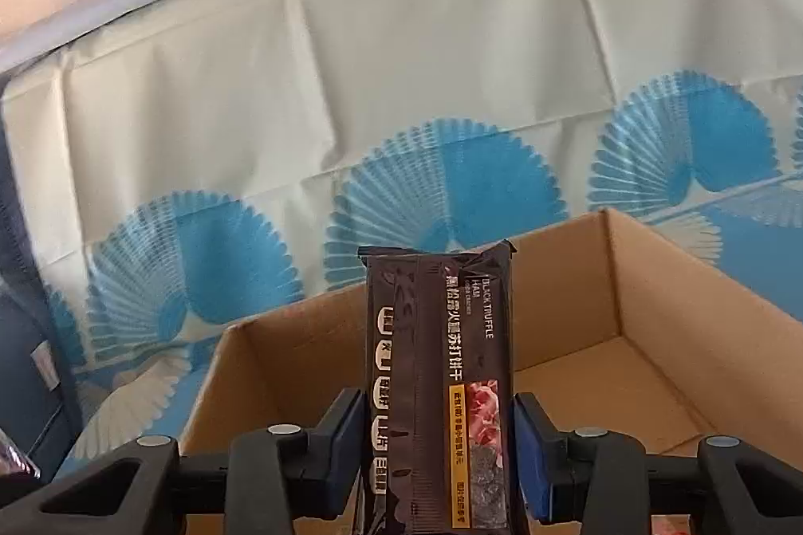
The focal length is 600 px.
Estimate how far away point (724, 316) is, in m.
0.268
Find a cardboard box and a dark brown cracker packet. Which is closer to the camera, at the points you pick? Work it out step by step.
Cardboard box: at (762, 336), depth ≈ 23.7 cm
Dark brown cracker packet: at (441, 407), depth ≈ 12.7 cm
Compare the depths: 12.7 < 23.7
Closer to the camera: dark brown cracker packet
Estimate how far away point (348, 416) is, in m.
0.115
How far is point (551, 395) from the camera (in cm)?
39.6
